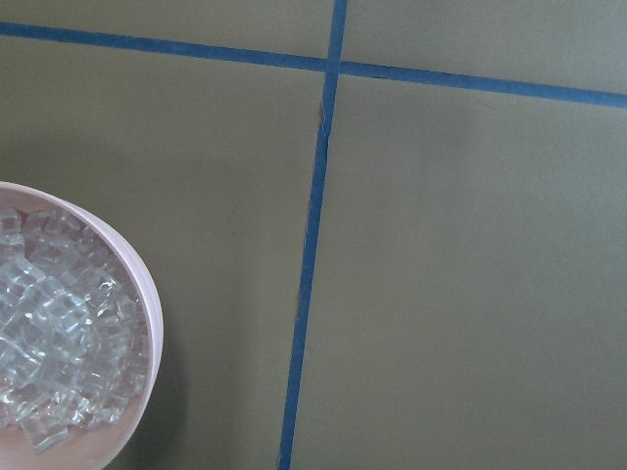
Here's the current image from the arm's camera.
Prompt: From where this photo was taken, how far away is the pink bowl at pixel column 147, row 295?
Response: 27.5 cm

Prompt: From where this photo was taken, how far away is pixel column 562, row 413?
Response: 36.9 cm

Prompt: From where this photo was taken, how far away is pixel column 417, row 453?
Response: 37.3 cm

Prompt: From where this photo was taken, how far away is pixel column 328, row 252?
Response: 36.3 cm

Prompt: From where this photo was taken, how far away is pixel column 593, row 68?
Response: 35.2 cm

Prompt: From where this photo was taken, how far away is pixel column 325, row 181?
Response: 35.9 cm

